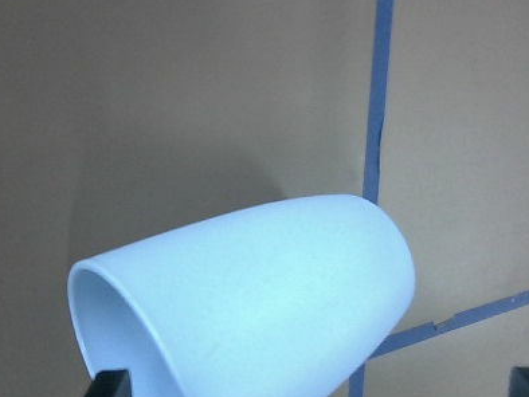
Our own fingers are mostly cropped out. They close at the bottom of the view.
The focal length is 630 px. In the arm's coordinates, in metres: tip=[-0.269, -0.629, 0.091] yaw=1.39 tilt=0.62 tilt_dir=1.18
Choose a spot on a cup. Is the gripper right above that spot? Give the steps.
Cup: at (238, 315)
Spot straight below the gripper: (274, 349)
Gap right in the image ≈ -0.008 m
Gap up in the image ≈ 0.011 m
Image right, in the arm's axes = (cos(yaw), sin(yaw)) = (cos(1.39), sin(1.39)) = (0.180, 0.984)
Image up, in the arm's axes = (-sin(yaw), cos(yaw)) = (-0.984, 0.180)
Move = gap right × image right + gap up × image up = -0.008 × (0.180, 0.984) + 0.011 × (-0.984, 0.180) = (-0.012, -0.006) m
Target = tip + move = (-0.269, -0.629) + (-0.012, -0.006) = (-0.281, -0.635) m
Distance to move = √((-0.012)² + (-0.006)²) = 0.013 m
Lined up (within 0.02 m)? 0.013 < 0.02, so yes
